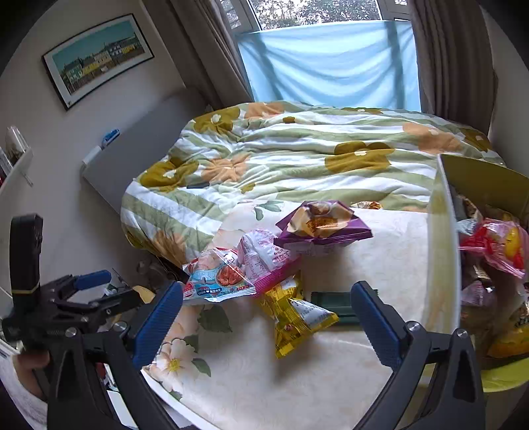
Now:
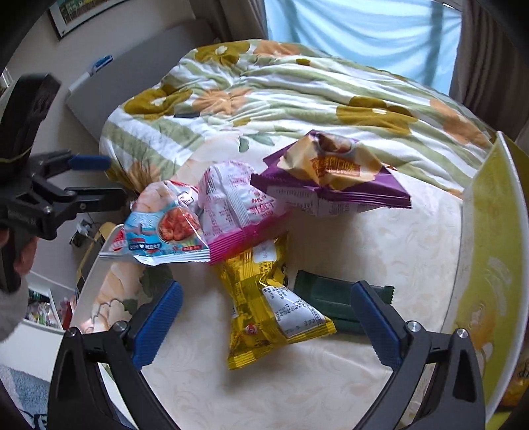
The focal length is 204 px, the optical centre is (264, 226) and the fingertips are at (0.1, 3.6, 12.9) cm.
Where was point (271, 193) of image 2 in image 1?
[286, 247]
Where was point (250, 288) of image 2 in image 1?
[283, 303]
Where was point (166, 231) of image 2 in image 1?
[223, 280]
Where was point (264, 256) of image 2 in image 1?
[289, 285]
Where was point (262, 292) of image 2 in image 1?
[291, 303]
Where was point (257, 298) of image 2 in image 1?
[288, 308]
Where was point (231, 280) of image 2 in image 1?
[270, 303]
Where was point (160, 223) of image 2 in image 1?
[217, 276]
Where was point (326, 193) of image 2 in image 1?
[319, 240]
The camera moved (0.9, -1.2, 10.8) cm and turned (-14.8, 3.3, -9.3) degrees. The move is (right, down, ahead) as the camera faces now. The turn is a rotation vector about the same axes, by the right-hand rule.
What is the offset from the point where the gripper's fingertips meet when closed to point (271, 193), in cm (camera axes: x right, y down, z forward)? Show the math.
In image 1: (286, 247)
Lens distortion: small
Corrected for the turn = (286, 247) rotated by (14.8, -3.3, 9.3) degrees = (275, 197)
Parallax in x = 275 - 271 = 4 px, too small to triangulate
Depth ~ 16.5 cm
Right of the camera = (x - centre x) * depth / focal length = (271 - 264) * 16.5 / 204 = 0.6 cm
Down from the camera = (y - centre y) * depth / focal length = (193 - 226) * 16.5 / 204 = -2.7 cm
From the fingertips = (right, down, depth) - fingertips = (0.6, -2.7, 16.5) - (0.1, 3.6, 12.9) = (0.5, -6.3, 3.6) cm
Between the fingers? no
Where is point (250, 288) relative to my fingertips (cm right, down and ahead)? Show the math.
In image 1: (283, 303)
Lens distortion: too large to triangulate
Depth ~ 14.6 cm
Right of the camera ~ -1.1 cm
Down from the camera ~ 4.6 cm
From the fingertips = (right, down, depth) - fingertips = (-1.1, 4.6, 14.6) - (0.1, 3.6, 12.9) = (-1.2, 1.0, 1.7) cm
Between the fingers? maybe
